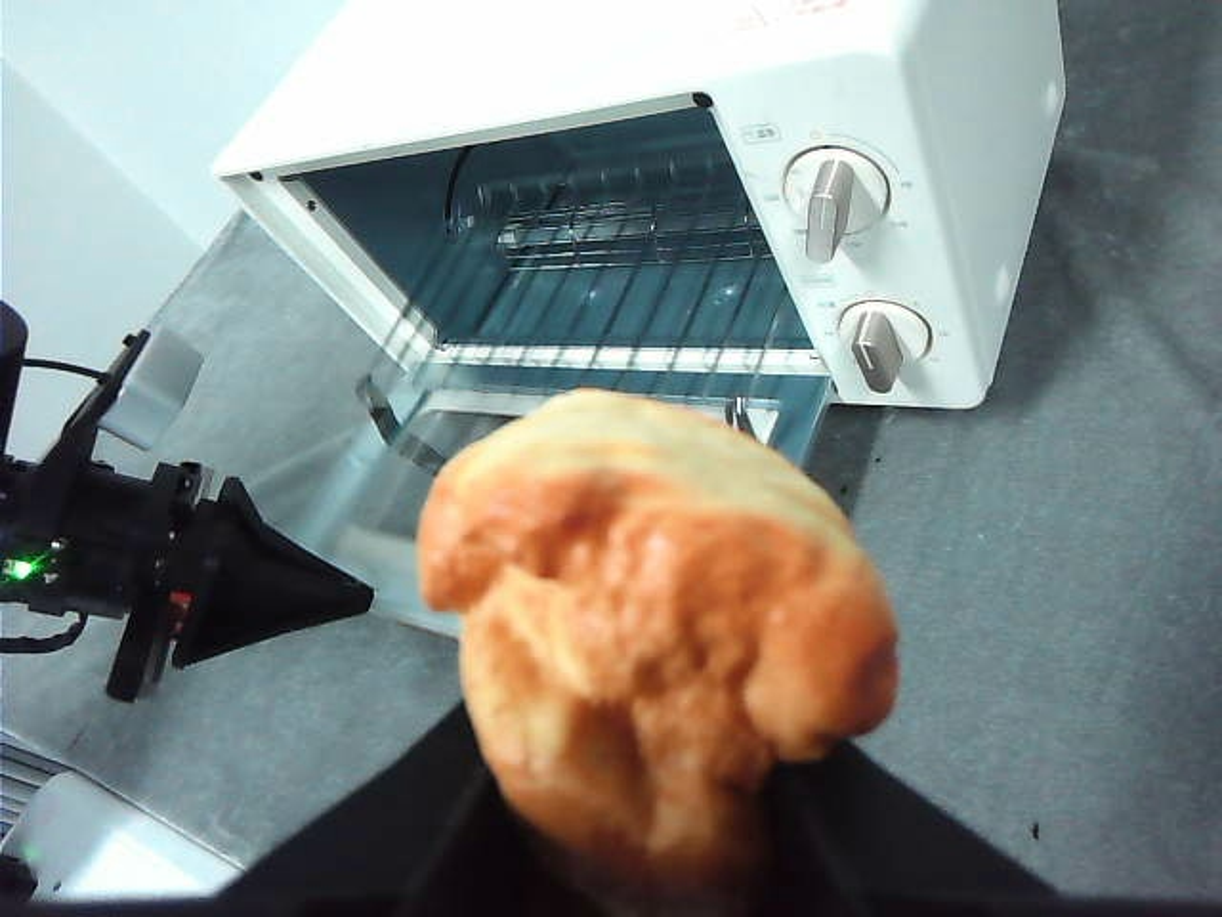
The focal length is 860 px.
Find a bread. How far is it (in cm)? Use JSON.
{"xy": [661, 631], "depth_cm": 7.6}
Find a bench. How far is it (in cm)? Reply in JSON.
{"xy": [1068, 631], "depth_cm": 32.9}
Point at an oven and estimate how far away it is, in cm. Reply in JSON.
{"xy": [917, 115], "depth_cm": 26.2}
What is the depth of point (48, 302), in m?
1.199
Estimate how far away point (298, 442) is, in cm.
63.7
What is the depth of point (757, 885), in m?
0.084
